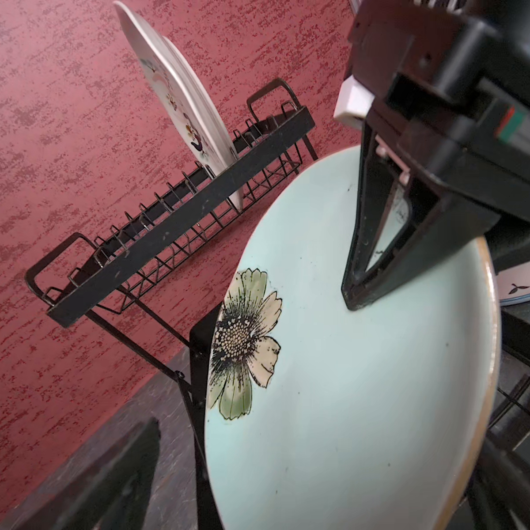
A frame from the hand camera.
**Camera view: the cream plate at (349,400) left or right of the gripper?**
right

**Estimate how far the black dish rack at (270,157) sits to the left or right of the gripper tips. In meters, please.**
0.03m left

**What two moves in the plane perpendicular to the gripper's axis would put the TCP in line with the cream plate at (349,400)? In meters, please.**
0.02m right, 0.02m down

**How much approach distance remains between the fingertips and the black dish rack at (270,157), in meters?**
0.20m

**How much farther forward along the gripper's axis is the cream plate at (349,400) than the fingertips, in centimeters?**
3cm

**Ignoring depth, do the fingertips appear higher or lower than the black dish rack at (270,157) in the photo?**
lower

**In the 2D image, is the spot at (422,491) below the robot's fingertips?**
yes

